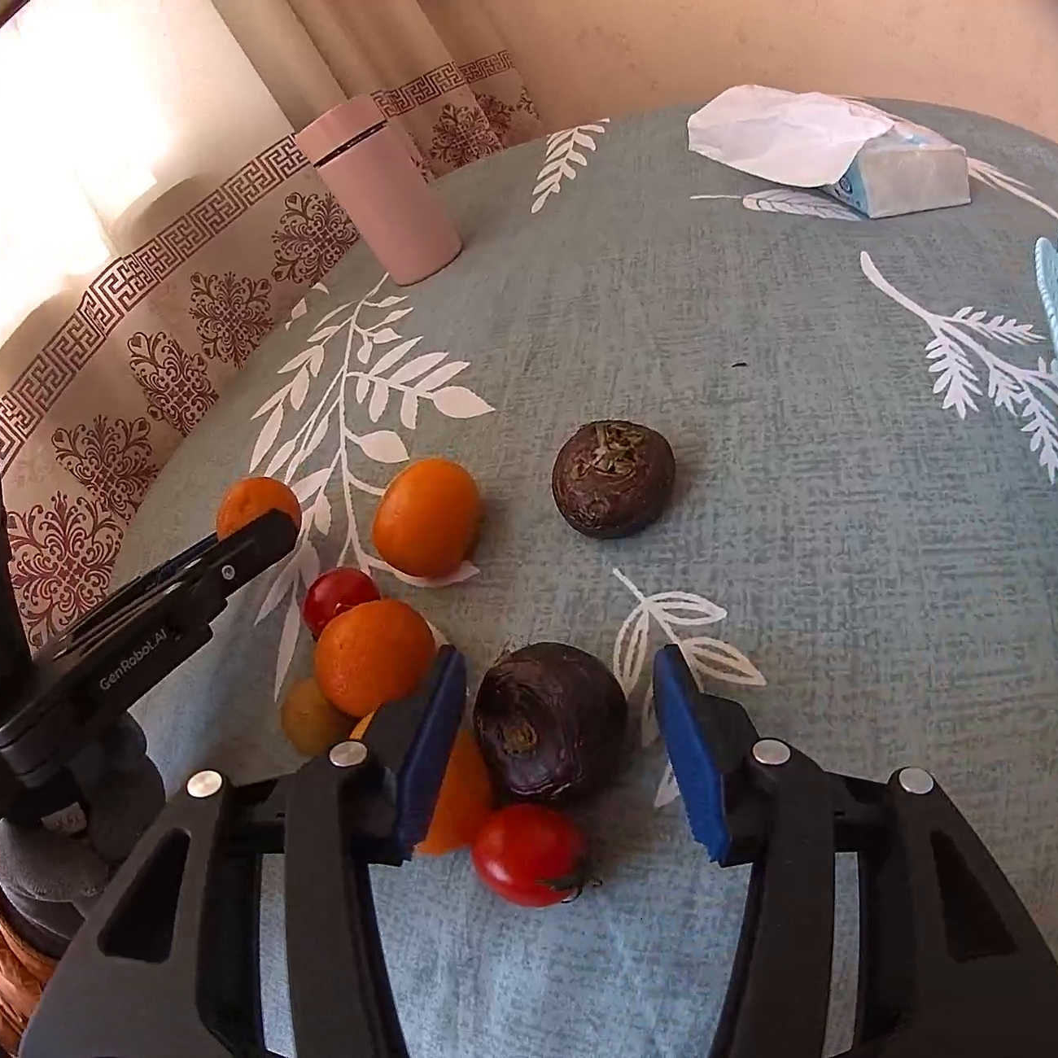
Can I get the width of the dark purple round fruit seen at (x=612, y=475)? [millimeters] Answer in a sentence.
Side to side, the width of the dark purple round fruit seen at (x=612, y=475) is about 37 mm.
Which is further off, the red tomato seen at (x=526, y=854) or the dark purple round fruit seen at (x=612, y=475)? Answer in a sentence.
Between the red tomato seen at (x=526, y=854) and the dark purple round fruit seen at (x=612, y=475), the object deeper in the scene is the dark purple round fruit.
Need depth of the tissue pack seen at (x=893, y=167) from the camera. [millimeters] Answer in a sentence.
Seen from the camera, the tissue pack seen at (x=893, y=167) lies at a depth of 163 mm.
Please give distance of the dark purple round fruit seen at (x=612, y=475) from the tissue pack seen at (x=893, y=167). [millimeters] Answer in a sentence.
The distance of the dark purple round fruit seen at (x=612, y=475) from the tissue pack seen at (x=893, y=167) is about 240 mm.
